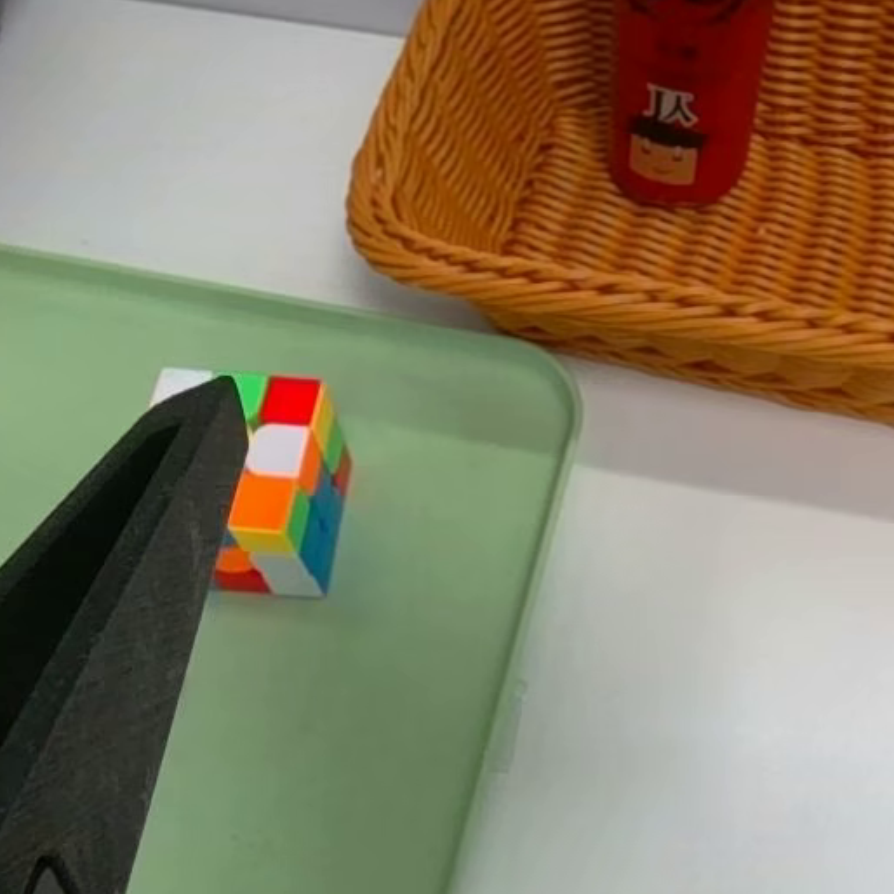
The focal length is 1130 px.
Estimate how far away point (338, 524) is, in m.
0.40
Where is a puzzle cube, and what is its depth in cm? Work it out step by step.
Position in the image: (280, 547)
Edges: (280, 595), (288, 376)
Size in pixels = √((288 − 280)² + (595 − 376)²) = 219 px
True size ≈ 7.4 cm
Depth = focal length × true size / size in pixels = 1130 × 7.4 / 219 = 38.2 cm
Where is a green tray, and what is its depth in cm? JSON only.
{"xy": [343, 691], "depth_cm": 37.5}
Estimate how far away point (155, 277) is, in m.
0.45
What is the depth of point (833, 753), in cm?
36.4
